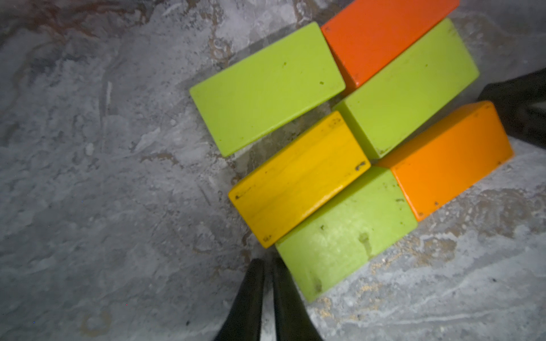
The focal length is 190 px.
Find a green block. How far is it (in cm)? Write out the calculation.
Position in the image: (346, 233)
Edges: (290, 271), (402, 191)
Size in pixels = √((402 − 290)² + (271 − 191)²) = 138 px
Real size ≈ 5.8 cm
Depth = focal length × real size ÷ size in pixels = 190 × 5.8 ÷ 138 = 8.0 cm
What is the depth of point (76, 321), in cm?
8.6
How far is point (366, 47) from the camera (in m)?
0.081
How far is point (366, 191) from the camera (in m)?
0.082
